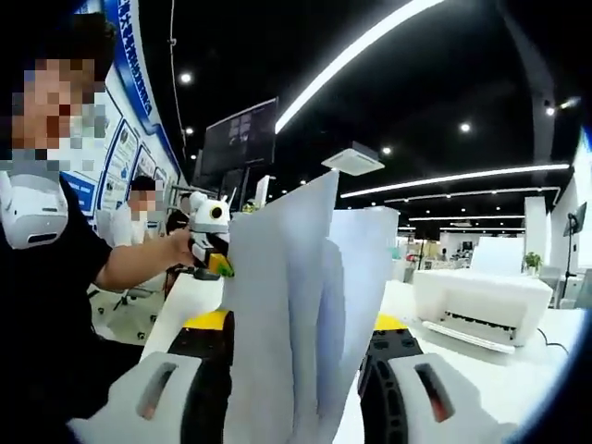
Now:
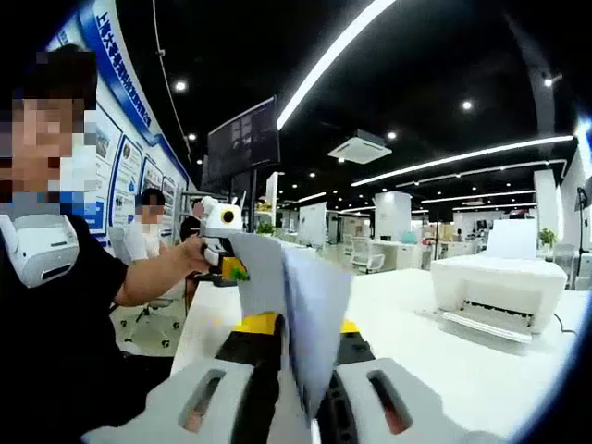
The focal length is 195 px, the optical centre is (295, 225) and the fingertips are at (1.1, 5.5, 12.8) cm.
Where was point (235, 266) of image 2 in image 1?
[221, 263]
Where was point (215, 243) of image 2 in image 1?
[203, 239]
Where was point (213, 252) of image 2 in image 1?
[199, 248]
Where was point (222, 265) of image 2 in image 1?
[209, 260]
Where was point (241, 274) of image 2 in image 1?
[226, 271]
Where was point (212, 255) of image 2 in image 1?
[198, 250]
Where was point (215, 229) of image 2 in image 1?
[202, 225]
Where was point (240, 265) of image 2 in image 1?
[225, 262]
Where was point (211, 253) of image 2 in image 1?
[198, 248]
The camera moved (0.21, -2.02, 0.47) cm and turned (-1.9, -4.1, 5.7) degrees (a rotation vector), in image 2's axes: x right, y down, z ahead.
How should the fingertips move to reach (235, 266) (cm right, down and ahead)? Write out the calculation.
In image 1: (221, 263)
Lens distortion: small
With the camera's turn undone = (221, 263) rotated by (1.9, 4.1, -5.7) degrees = (241, 262)
Parallax in x = 241 − 235 = 6 px, too small to triangulate
Estimated depth ≈ 25.3 cm
Right of the camera ≈ -8.1 cm
Down from the camera ≈ 5.7 cm
Offset = (right, down, depth) − fingertips = (-8.1, 5.7, 25.3) − (1.1, 5.5, 12.8) = (-9.2, 0.2, 12.5) cm
Is that point where the fingertips would close? no
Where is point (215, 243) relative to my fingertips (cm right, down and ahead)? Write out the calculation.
In image 1: (203, 239)
Lens distortion: too large to triangulate
Estimated depth ≈ 30.6 cm
Right of the camera ≈ -13.2 cm
Down from the camera ≈ 3.1 cm
Offset = (right, down, depth) − fingertips = (-13.2, 3.1, 30.6) − (1.1, 5.5, 12.8) = (-14.3, -2.4, 17.8) cm
Is that point where the fingertips would close? no
